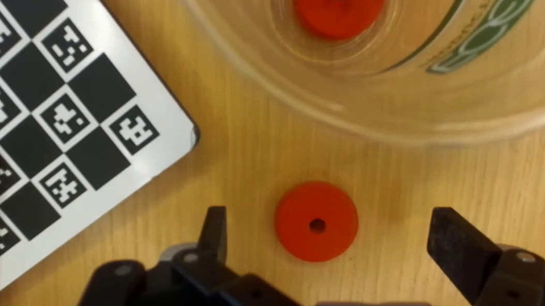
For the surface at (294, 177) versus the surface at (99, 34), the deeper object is the surface at (294, 177).
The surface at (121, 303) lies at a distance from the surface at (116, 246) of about 93mm.
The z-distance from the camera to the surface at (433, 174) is 175mm.
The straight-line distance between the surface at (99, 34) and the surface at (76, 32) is 9mm.
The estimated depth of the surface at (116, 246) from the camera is 175mm.
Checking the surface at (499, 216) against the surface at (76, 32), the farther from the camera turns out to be the surface at (499, 216).
